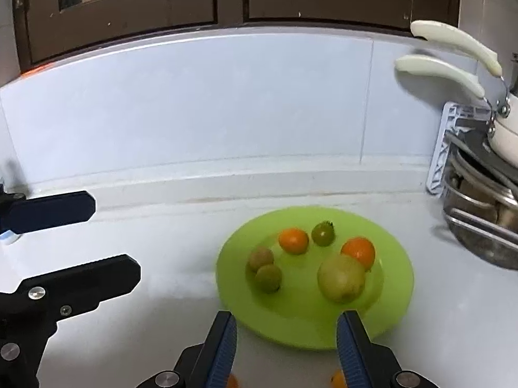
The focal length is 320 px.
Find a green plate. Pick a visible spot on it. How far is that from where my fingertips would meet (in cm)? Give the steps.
Where the fingertips would meet: pixel (288, 320), depth: about 12.9 cm
Green plate: pixel (295, 317), depth: about 31.3 cm
Forward = object depth - fingertip depth = 31.3 - 12.9 = 18.4 cm
Right of the fingertips: about 0.8 cm
Down from the fingertips: about 4.8 cm
Straight-line distance = sqrt(forward^2 + right^2 + down^2) = sqrt(18.4^2 + 0.8^2 + 4.8^2) = 19.0 cm
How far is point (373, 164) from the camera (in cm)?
49.4
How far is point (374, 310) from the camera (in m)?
0.310
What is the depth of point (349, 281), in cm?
30.3
